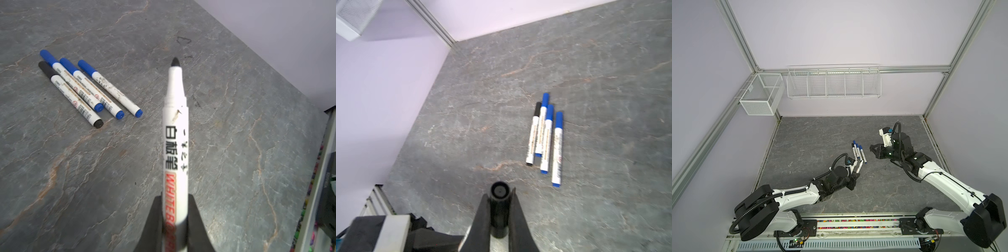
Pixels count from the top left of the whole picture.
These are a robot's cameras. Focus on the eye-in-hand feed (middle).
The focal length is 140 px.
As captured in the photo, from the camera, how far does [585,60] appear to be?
322 millimetres

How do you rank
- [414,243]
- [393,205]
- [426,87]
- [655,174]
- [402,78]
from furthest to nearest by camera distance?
1. [426,87]
2. [402,78]
3. [393,205]
4. [655,174]
5. [414,243]

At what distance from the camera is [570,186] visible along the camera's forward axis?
0.839 feet

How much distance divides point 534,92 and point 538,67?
73 millimetres

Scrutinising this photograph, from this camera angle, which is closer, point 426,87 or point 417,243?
point 417,243

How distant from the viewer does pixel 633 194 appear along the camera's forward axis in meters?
0.22

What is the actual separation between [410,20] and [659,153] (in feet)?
2.83

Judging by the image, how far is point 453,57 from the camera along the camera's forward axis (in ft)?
2.13

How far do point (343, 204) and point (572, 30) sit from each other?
0.96 m

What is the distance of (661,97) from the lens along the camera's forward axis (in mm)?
237

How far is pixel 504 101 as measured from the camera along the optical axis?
0.40 meters

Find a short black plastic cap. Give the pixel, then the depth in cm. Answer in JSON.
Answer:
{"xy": [499, 211], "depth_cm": 8.6}

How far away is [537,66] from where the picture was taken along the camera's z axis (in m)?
0.38

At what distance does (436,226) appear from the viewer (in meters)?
0.37

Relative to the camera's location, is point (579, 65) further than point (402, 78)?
No

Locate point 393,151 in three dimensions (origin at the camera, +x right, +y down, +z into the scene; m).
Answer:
(-0.496, 0.107, 0.617)

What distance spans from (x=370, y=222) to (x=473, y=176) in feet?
0.81

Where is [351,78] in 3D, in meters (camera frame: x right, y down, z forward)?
(-0.544, -0.159, 0.476)
